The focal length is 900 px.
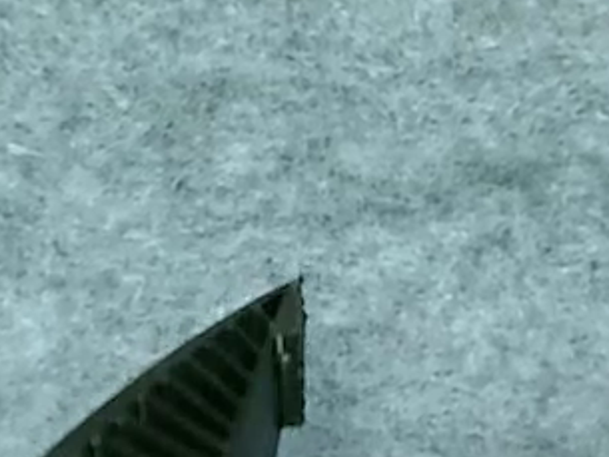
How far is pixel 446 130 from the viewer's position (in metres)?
0.125

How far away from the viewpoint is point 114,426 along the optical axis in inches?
3.94

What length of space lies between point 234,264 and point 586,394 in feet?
0.183

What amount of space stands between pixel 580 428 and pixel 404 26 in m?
0.066

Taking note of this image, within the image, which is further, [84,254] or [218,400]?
[84,254]

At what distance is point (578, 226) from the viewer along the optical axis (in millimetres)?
127

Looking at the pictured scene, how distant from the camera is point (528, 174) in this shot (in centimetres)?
12.5

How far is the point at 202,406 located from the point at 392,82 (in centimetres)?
5.0

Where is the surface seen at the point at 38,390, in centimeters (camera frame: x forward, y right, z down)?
(14.2, -4.0, 2.5)

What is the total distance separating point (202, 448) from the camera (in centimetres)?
10.0

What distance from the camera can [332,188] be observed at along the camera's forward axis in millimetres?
128

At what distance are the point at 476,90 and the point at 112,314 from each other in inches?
2.47

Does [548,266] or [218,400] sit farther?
[548,266]

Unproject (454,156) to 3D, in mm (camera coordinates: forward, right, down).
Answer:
(125, 21, -10)

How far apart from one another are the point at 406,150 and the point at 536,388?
4.1 cm

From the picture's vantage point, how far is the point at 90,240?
5.29 inches

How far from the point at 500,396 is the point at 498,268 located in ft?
0.067

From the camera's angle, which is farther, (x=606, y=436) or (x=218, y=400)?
(x=606, y=436)

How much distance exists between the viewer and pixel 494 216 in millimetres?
128

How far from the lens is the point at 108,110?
0.423 ft

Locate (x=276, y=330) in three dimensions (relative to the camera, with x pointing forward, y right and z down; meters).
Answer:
(0.118, -0.004, 0.013)
